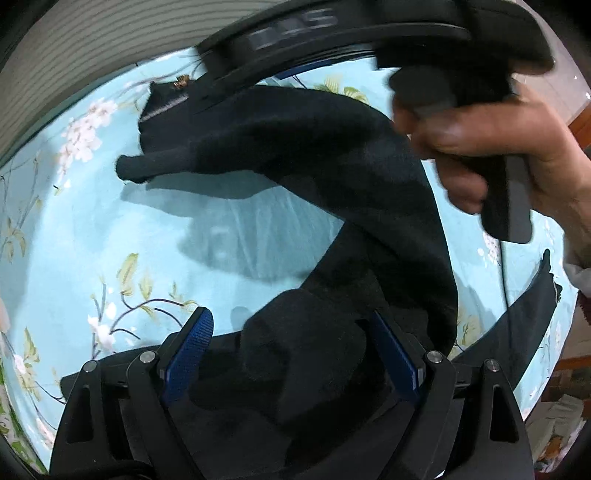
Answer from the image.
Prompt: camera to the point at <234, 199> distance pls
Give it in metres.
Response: It's about 0.165 metres away.

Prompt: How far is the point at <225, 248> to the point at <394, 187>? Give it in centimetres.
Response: It's about 14.1 centimetres.

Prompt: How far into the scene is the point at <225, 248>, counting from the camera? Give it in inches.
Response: 6.5 inches.

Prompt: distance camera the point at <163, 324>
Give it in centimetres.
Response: 14.7 centimetres.

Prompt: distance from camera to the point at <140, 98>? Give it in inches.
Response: The depth is 6.0 inches.

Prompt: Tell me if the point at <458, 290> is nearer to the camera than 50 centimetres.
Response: Yes

